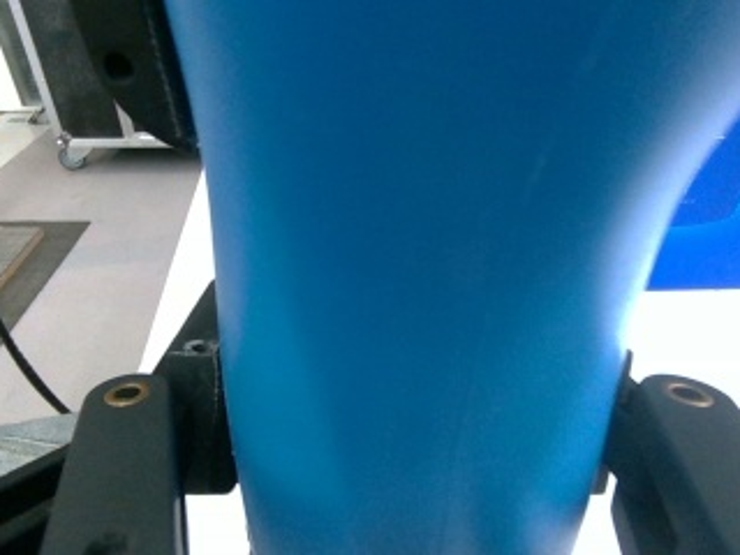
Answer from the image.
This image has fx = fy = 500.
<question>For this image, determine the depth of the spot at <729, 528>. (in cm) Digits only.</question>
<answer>5.3</answer>
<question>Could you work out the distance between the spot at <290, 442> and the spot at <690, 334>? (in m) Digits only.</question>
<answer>0.270</answer>
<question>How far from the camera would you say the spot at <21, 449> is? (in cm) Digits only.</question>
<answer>28.4</answer>
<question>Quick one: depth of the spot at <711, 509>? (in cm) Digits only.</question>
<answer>5.4</answer>
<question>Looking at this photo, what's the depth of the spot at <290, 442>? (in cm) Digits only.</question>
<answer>6.3</answer>
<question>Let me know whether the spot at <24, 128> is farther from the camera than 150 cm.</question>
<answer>Yes</answer>
